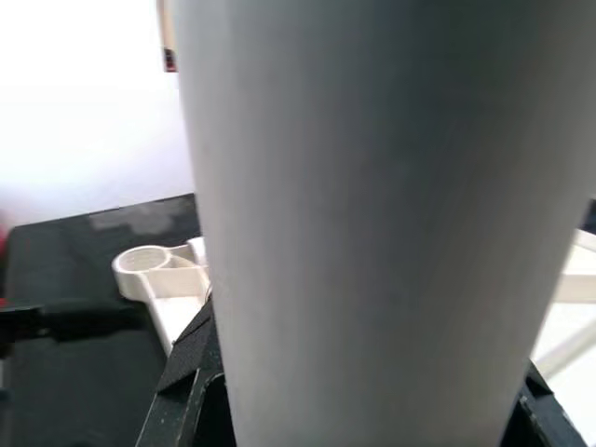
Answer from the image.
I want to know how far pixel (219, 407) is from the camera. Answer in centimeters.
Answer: 6.5 cm
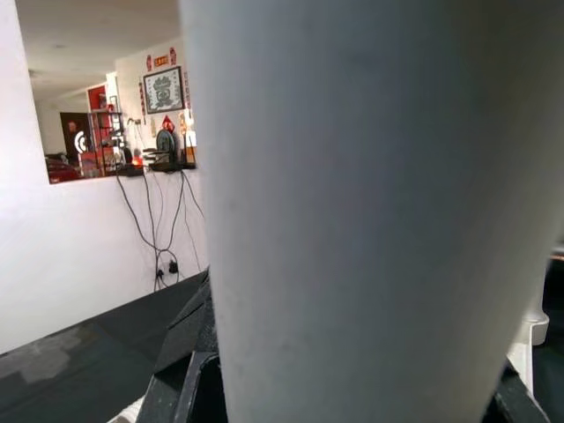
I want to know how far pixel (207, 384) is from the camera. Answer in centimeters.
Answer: 6.4 cm
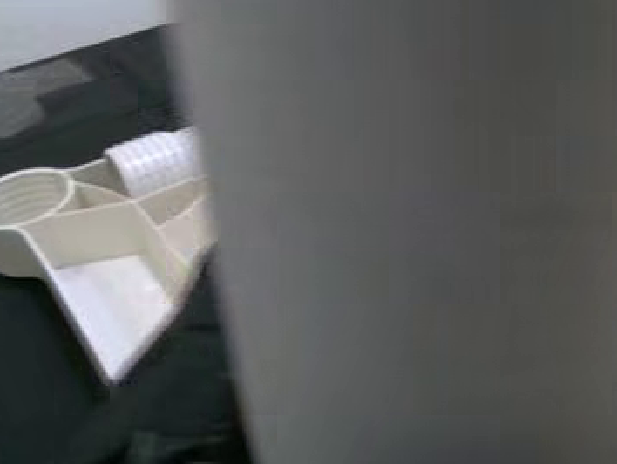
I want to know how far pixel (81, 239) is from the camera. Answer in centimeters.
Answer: 39.4 cm
